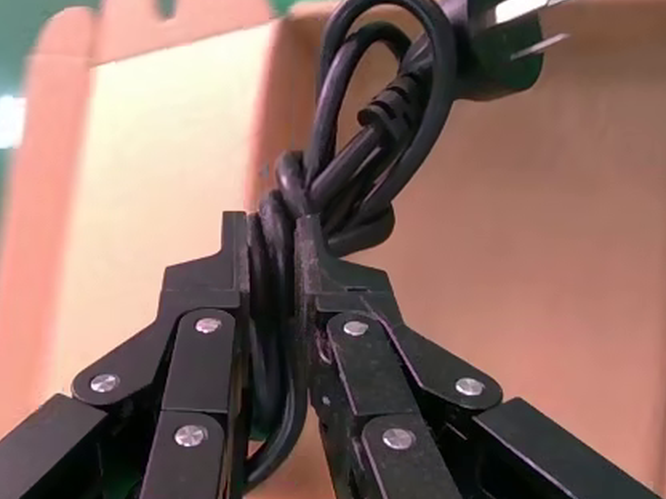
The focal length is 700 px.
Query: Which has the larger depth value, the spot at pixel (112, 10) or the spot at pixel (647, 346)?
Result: The spot at pixel (112, 10)
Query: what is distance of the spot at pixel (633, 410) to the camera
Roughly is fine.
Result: 321 millimeters
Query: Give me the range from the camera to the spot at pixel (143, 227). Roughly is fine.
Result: 417 millimeters
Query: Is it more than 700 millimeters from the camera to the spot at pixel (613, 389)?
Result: No
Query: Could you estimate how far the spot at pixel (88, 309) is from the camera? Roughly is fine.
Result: 425 millimeters
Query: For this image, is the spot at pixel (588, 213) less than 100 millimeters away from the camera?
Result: No
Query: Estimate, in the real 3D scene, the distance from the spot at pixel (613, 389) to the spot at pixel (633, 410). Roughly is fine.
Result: 11 millimeters
